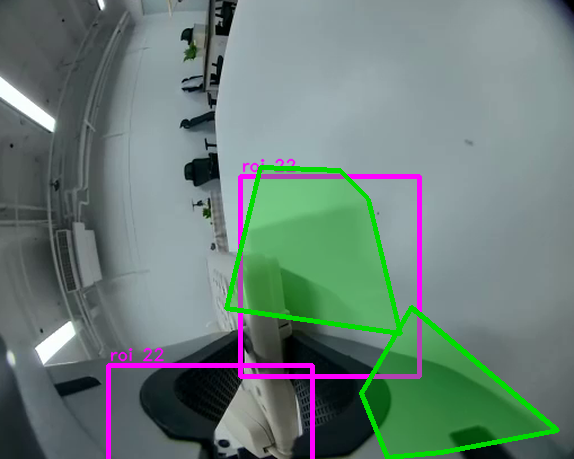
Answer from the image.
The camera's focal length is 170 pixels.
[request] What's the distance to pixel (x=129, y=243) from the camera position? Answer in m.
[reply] 1.98m or so.
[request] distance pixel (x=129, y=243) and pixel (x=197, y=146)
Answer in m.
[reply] Just about 1.93m.
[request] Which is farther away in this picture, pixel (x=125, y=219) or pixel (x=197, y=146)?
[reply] Pixel (x=197, y=146) lies farther out.
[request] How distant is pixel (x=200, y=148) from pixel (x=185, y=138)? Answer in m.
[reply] Around 0.32m, point to point.
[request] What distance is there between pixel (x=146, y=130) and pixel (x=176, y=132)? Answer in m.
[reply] Looks like 0.54m.
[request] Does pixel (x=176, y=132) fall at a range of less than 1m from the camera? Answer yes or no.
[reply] no
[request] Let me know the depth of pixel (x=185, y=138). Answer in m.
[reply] Maybe 2.40m.
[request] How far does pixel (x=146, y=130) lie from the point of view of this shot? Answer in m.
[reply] Roughly 2.10m.
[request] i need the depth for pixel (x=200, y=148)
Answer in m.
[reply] 2.50m, roughly.
